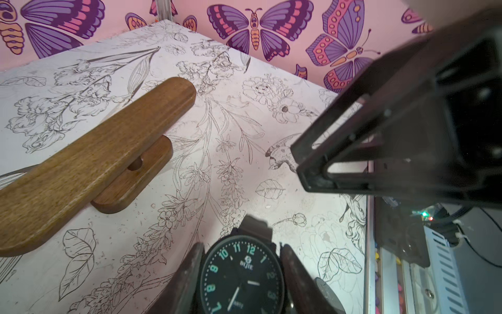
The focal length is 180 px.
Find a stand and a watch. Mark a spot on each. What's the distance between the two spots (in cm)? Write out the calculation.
Stand: pixel (94, 157), depth ≈ 17.9 cm
Watch: pixel (242, 278), depth ≈ 8.0 cm
Difference in the image plane ≈ 15.8 cm
Depth difference = 17.9 − 8.0 = 9.9 cm
Straight-line distance = √(difference in the image plane² + depth difference²) = √(15.8² + 9.9²) = 18.6 cm
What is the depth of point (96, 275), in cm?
19.0
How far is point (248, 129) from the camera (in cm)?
35.9
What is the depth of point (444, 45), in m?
0.068
